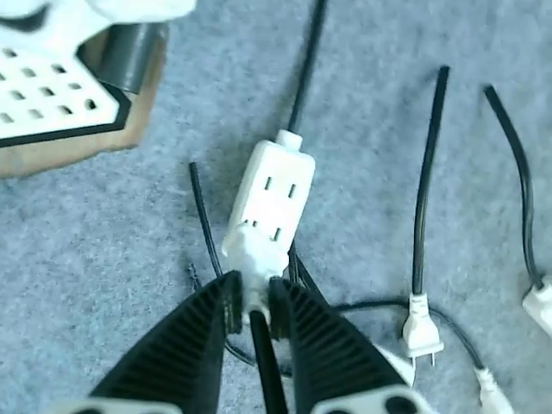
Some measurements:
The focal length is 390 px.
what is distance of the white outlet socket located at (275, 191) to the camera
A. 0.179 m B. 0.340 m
A. 0.179 m
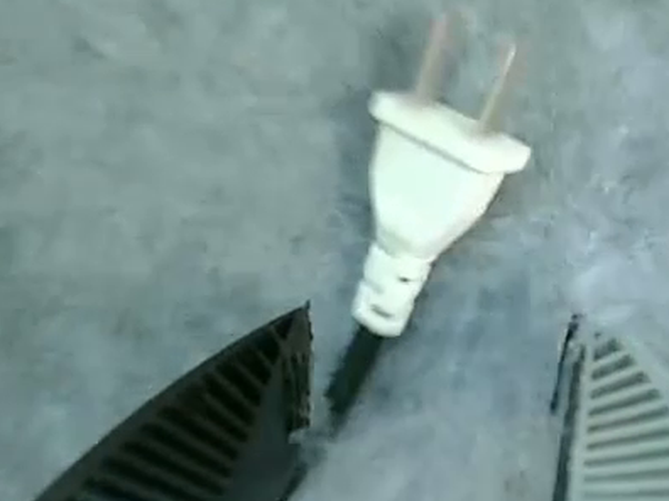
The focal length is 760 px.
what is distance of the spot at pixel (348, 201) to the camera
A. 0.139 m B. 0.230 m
A. 0.139 m
